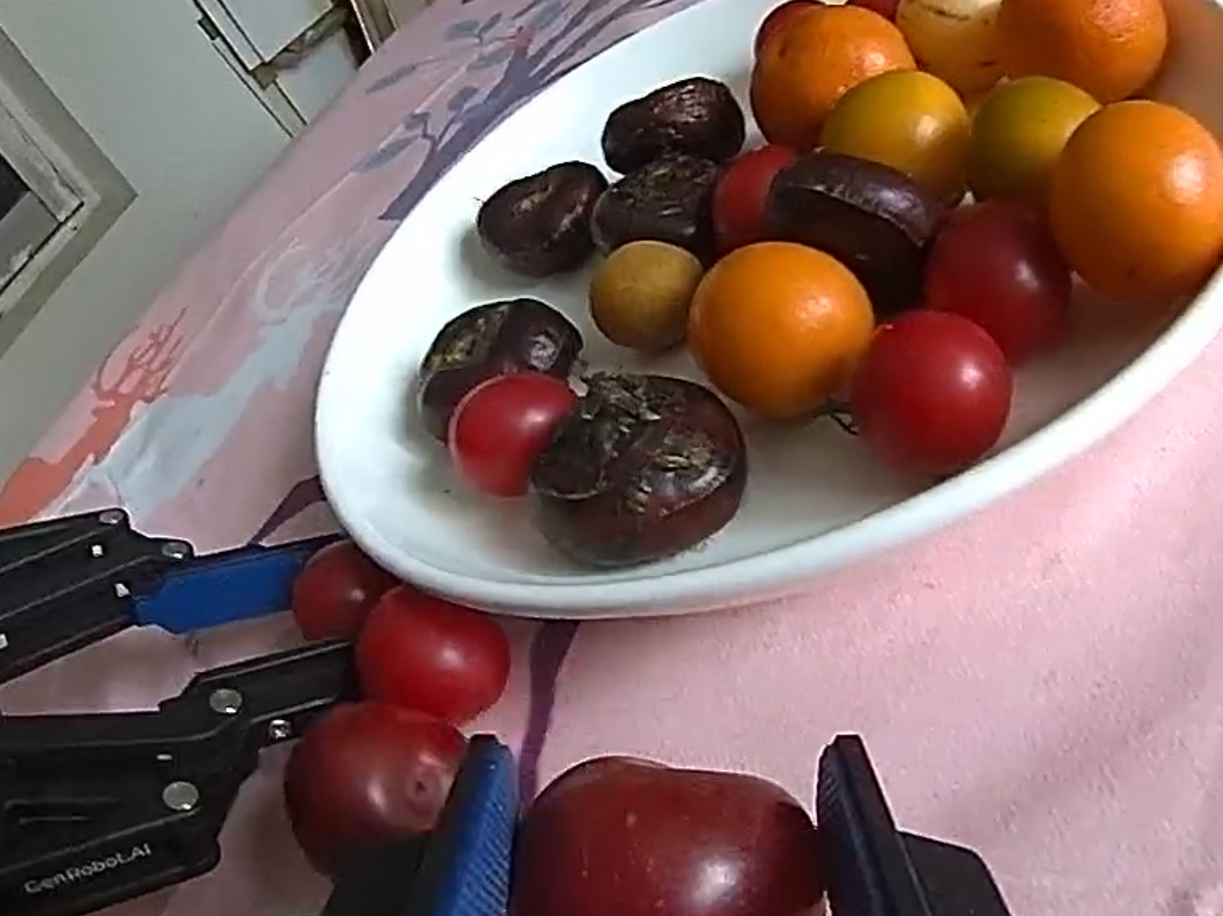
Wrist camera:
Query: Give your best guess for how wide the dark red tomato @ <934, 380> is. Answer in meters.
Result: That'd be about 0.027 m.
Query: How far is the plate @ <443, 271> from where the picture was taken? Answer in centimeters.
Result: About 30.1 cm from the camera.
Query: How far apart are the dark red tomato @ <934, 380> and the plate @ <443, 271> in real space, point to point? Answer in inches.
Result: Approximately 7.5 in.
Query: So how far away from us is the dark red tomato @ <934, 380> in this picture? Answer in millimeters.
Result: 161 mm.
